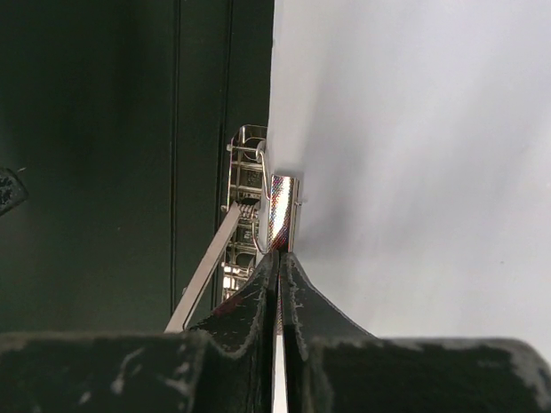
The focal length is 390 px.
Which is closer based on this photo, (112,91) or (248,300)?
(248,300)

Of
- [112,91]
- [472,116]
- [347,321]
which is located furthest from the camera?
[112,91]

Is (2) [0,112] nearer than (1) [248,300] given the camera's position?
No

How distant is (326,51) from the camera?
134 mm

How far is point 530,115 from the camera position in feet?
0.413

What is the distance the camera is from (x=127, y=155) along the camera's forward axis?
16.2 centimetres

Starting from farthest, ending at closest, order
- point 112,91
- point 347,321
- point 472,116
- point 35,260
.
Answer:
point 35,260 > point 112,91 > point 472,116 > point 347,321

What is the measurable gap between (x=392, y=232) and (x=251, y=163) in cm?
6.1

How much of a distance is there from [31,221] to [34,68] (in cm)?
6.9

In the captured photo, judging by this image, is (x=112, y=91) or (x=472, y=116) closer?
(x=472, y=116)

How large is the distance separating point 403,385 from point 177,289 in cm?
15.6

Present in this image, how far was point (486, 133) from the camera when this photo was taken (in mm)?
130

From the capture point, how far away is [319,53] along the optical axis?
0.444ft

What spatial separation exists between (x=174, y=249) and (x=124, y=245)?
0.079 feet

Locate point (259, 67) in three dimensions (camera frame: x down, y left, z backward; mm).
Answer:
(-51, 6, -141)

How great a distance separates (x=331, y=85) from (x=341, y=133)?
0.69 inches

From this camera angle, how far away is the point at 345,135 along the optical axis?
0.141 meters

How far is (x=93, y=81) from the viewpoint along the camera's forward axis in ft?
0.513

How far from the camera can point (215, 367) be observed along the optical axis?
0.036 metres

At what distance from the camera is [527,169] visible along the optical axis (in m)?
0.131

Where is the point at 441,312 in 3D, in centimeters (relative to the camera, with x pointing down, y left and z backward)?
(4.3, -6.7, -15.2)

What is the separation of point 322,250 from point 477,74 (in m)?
0.085

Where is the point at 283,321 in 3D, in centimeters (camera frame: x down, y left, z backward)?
(2.6, -0.2, -8.6)
